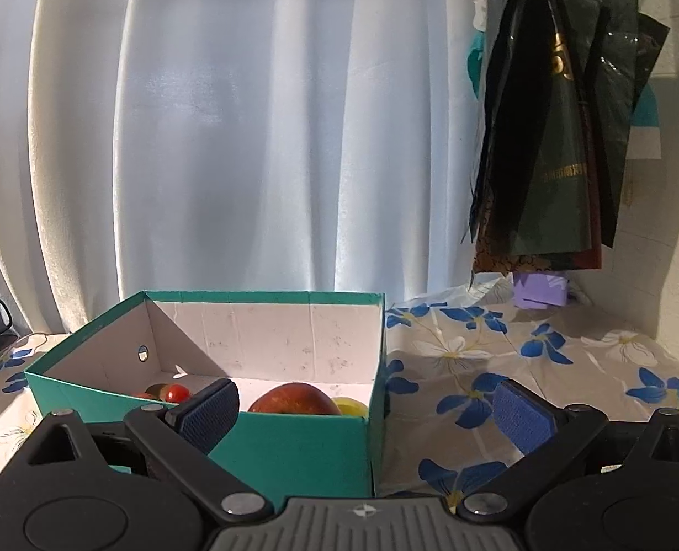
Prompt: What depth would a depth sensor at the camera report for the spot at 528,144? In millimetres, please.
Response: 384

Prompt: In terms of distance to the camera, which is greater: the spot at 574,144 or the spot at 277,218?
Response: spot at 277,218

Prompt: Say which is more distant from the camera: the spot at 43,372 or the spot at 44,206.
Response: spot at 44,206

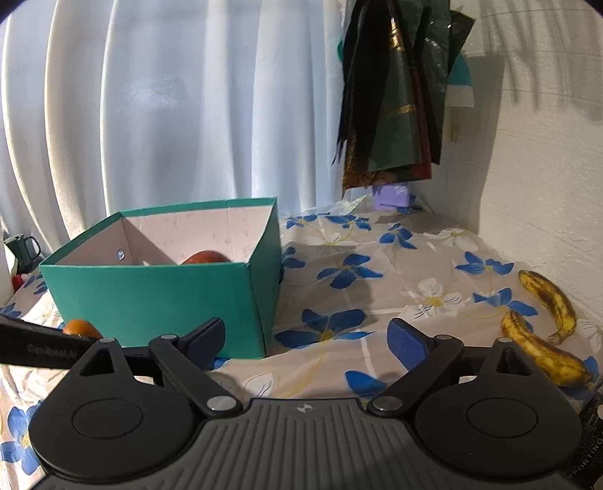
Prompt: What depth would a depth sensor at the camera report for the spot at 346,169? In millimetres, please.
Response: 474

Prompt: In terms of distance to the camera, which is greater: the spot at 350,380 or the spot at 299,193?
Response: spot at 299,193

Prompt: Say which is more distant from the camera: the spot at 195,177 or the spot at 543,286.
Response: spot at 195,177

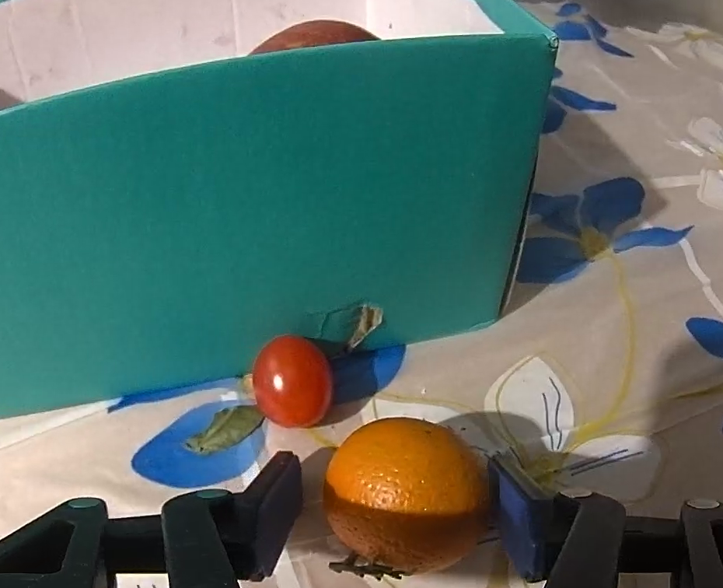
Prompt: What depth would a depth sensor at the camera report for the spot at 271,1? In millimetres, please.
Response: 292

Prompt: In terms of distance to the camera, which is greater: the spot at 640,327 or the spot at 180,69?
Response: spot at 640,327

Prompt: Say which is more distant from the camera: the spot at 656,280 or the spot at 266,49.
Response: spot at 656,280

